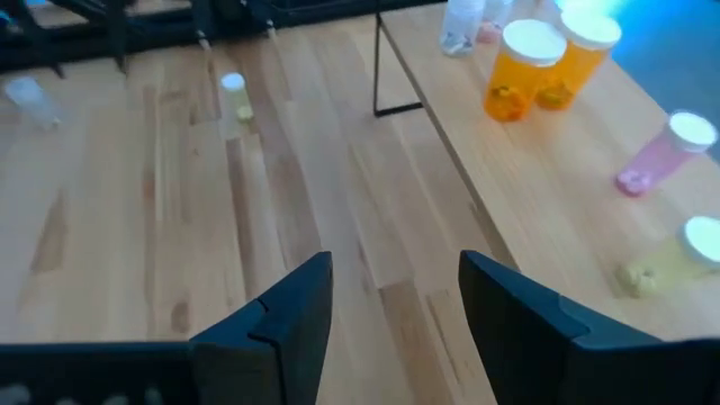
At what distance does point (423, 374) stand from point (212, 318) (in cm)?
21.1

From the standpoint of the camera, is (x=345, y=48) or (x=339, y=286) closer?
(x=339, y=286)

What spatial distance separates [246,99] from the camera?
475 millimetres

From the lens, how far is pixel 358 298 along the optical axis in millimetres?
371

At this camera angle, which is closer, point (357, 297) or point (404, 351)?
point (404, 351)

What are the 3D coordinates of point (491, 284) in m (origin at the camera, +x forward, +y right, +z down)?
(0.084, 0.028, 0.018)

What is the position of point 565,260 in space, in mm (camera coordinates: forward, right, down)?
(239, 130, 37)

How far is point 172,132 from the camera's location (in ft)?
1.57

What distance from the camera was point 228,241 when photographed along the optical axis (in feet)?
1.31

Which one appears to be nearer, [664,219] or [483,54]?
[664,219]

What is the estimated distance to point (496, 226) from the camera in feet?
0.83

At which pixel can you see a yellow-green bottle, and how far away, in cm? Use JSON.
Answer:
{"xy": [675, 253], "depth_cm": 19.1}

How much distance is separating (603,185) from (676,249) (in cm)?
9.2

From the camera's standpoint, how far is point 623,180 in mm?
267

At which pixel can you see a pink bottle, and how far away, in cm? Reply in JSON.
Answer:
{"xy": [664, 152], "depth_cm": 23.0}

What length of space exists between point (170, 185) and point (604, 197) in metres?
0.45

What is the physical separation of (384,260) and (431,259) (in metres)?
0.05

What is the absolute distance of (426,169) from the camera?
1.498 feet

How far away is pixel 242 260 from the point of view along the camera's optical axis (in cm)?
38.8
